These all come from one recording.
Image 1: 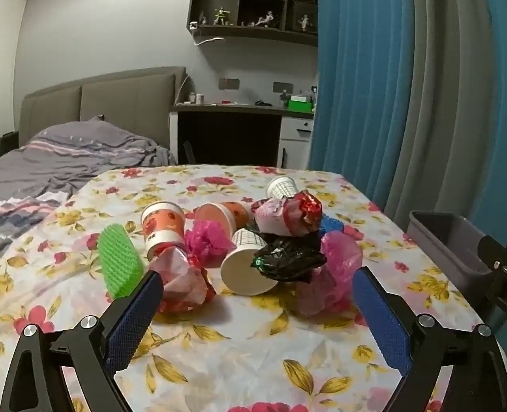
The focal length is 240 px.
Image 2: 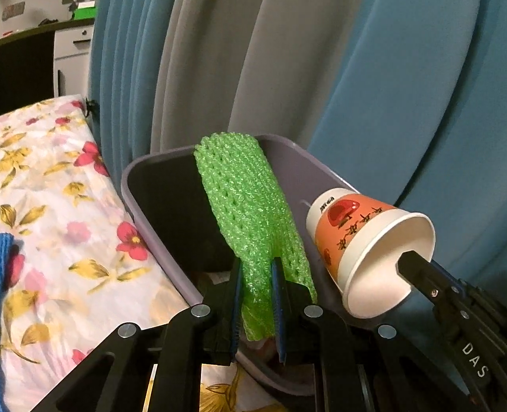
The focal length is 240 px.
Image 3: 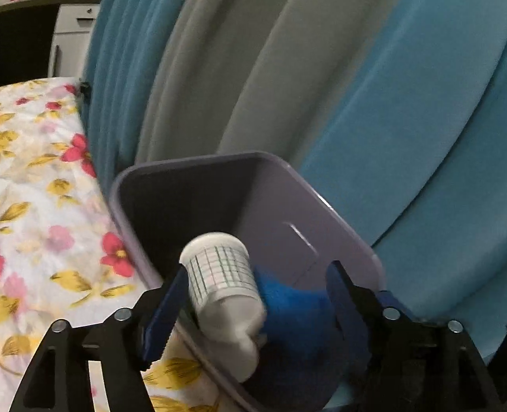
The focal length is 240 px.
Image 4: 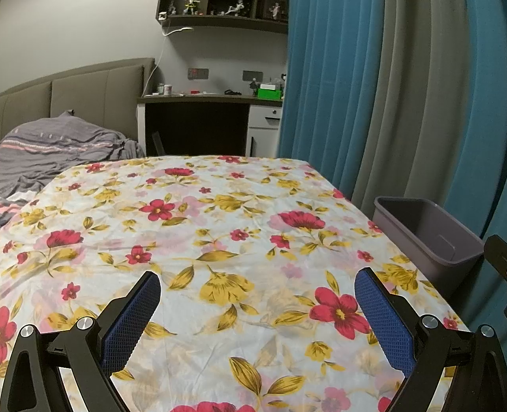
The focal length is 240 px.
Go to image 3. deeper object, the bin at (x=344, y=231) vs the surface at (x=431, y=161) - the bin at (x=344, y=231)
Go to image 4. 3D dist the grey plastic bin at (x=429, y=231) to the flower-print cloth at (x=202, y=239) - 1.9 ft
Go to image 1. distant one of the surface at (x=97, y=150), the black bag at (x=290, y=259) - the surface at (x=97, y=150)
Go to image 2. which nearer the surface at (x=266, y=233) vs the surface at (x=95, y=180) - the surface at (x=266, y=233)
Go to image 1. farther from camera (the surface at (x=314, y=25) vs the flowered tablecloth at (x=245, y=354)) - the surface at (x=314, y=25)
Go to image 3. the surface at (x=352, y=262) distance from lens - 0.9 ft
